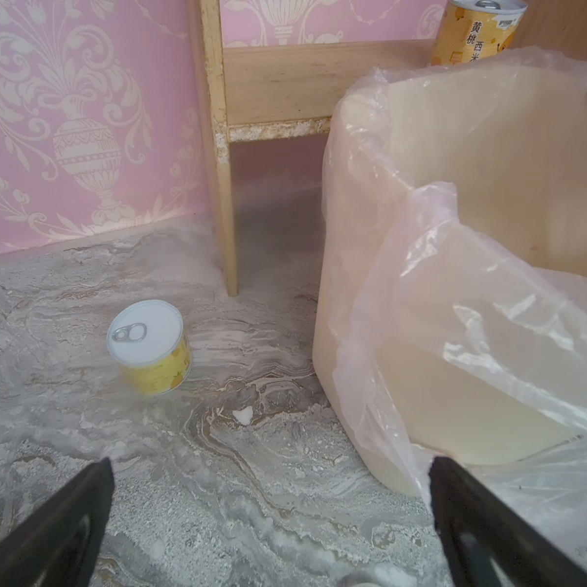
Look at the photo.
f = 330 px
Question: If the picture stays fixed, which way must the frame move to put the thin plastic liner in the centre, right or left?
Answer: Right.

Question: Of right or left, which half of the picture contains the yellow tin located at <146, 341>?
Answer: Left.

